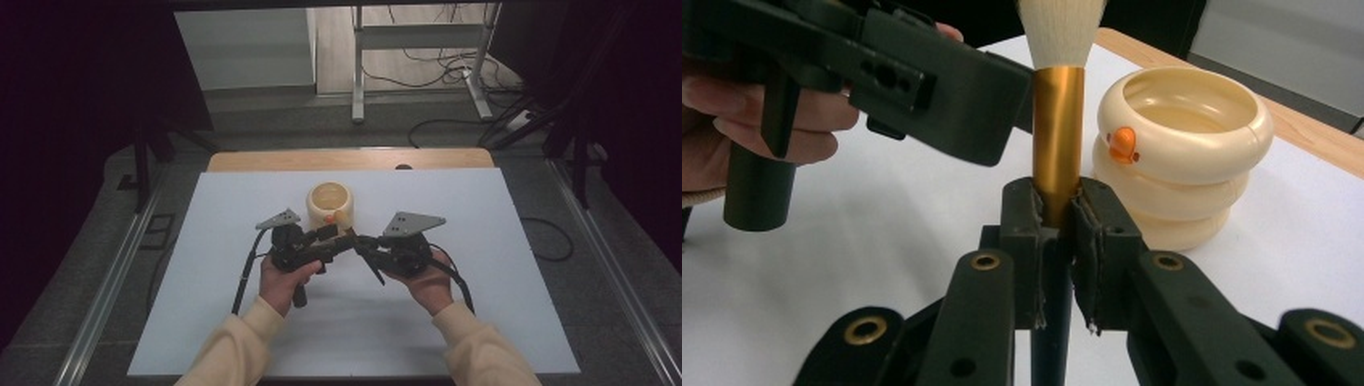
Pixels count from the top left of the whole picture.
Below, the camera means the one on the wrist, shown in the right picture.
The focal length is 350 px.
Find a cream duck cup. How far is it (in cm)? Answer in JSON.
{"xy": [1176, 151], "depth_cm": 18.6}
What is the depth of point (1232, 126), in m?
0.229
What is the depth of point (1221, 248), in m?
0.250
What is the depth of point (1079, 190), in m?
0.092
